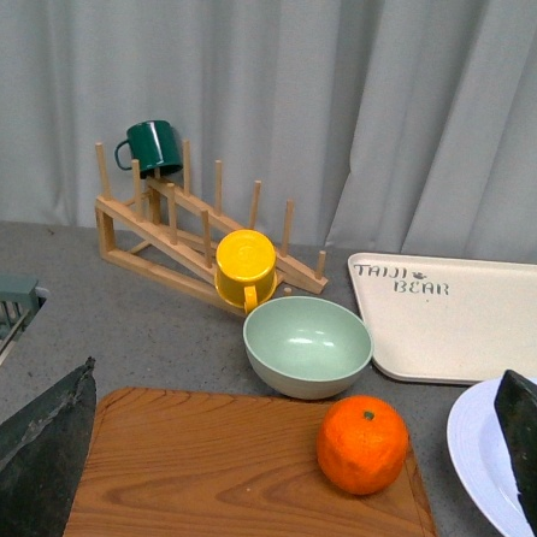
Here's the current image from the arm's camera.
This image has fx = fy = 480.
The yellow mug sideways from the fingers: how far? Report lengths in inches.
0.4 inches left.
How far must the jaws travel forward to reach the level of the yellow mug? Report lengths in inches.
15.3 inches.
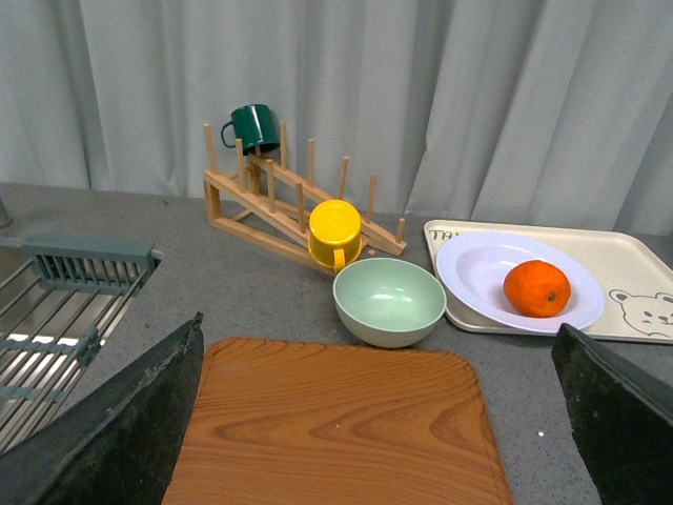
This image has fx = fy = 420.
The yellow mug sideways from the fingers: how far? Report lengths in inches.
0.4 inches left.
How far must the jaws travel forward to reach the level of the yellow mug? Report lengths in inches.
15.4 inches.
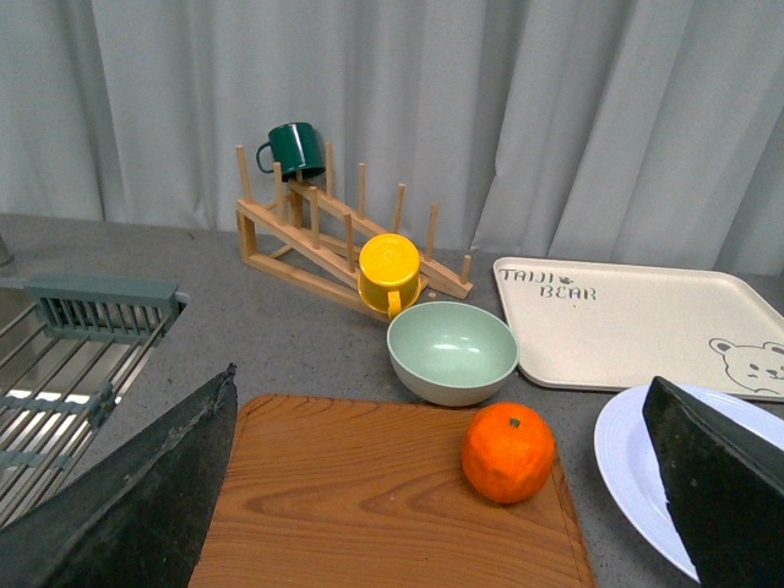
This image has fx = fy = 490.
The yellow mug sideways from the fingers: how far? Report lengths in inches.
0.5 inches left.
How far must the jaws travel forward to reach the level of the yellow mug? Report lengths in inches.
15.3 inches.
